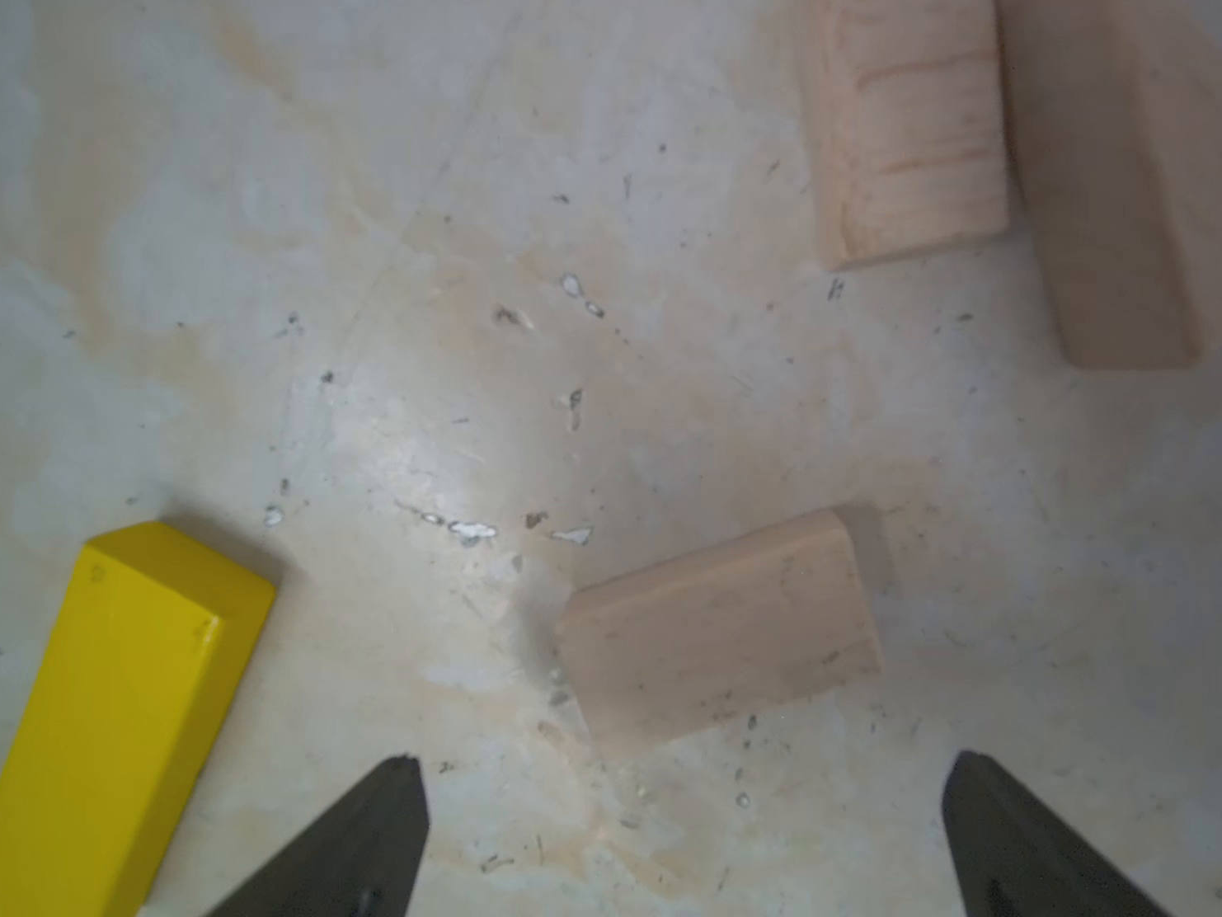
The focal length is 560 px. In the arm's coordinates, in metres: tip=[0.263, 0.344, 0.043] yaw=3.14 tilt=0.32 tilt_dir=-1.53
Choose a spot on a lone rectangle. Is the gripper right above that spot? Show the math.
Lone rectangle: pixel (719, 630)
Where the gripper would land: (696, 706)
Error right in the image ≈ 0.004 m
Error up in the image ≈ 0.015 m
Image right, in the arm's axes = (cos(yaw), sin(yaw)) = (cos(3.14), sin(3.14)) = (-1.000, 0.002)
Image up, in the arm's axes = (-sin(yaw), cos(yaw)) = (-0.002, -1.000)
Move = error right × image right + error up × image up = 0.004 × (-1.000, 0.002) + 0.015 × (-0.002, -1.000) = (-0.004, -0.015) m
Target = tip + move = (0.263, 0.344) + (-0.004, -0.015) = (0.259, 0.329) m
Length of the move = √((-0.004)² + (-0.015)²) = 0.016 m
Lined up (within 0.02 m)? 0.016 < 0.02, so yes
